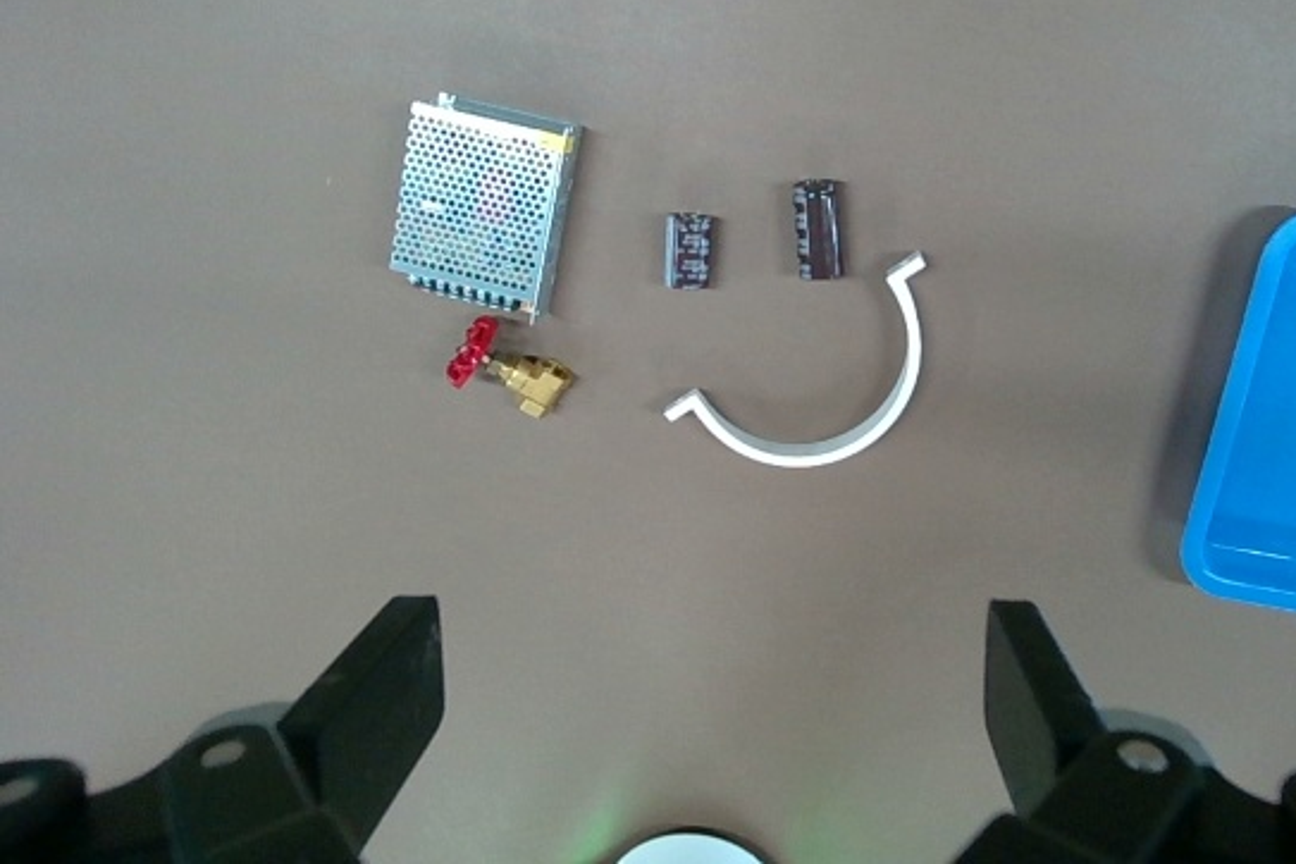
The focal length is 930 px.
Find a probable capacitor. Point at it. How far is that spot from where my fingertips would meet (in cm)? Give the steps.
Where the fingertips would meet: at (713, 651), depth ~ 16.4 cm
Probable capacitor: at (819, 237), depth ~ 58.7 cm
Ahead = object depth - fingertip depth = 58.7 - 16.4 = 42.3 cm
Right of the fingertips ~ 4.1 cm
Down from the fingertips ~ -10.3 cm
Total distance = sqrt(ahead**2 + right**2 + down**2) = sqrt(42.3**2 + 4.1**2 + (-10.3)**2) = 43.7 cm
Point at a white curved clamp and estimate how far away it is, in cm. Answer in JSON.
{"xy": [755, 447], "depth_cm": 62.4}
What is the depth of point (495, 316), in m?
0.63
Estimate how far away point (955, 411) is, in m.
0.63
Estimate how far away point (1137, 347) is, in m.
0.61
